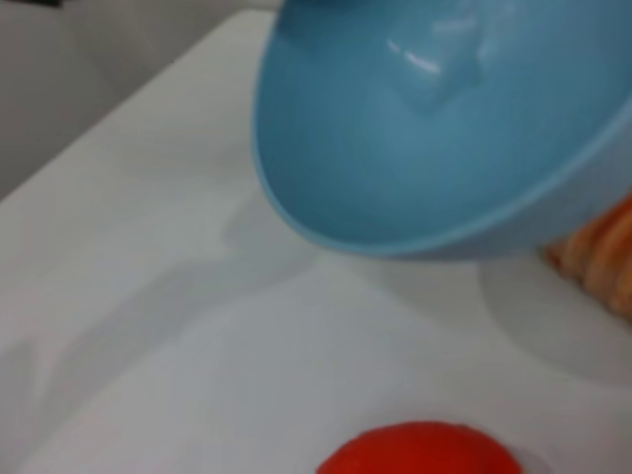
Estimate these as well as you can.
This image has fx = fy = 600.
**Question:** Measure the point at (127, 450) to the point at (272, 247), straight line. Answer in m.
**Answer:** 0.143

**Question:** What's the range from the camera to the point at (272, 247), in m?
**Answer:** 0.384

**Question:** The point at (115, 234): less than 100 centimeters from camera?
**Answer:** yep

